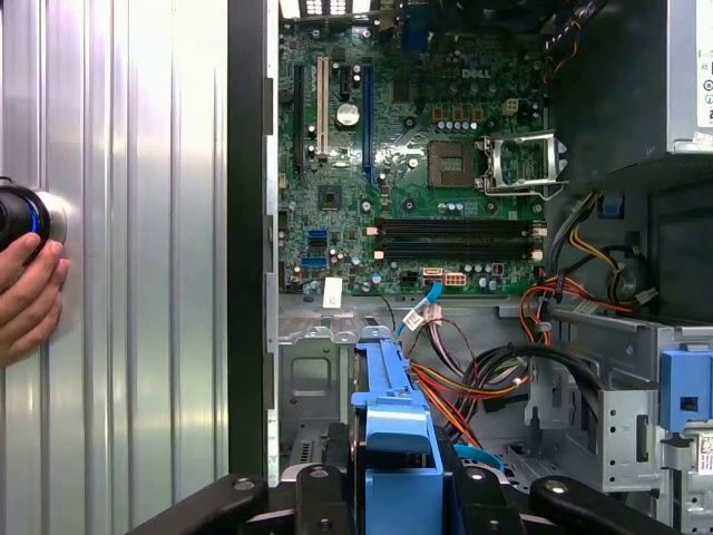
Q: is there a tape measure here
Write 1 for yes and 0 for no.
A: 0
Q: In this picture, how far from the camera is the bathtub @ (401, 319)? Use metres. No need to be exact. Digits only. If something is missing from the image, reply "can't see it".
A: can't see it
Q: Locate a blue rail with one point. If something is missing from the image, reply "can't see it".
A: (391, 412)
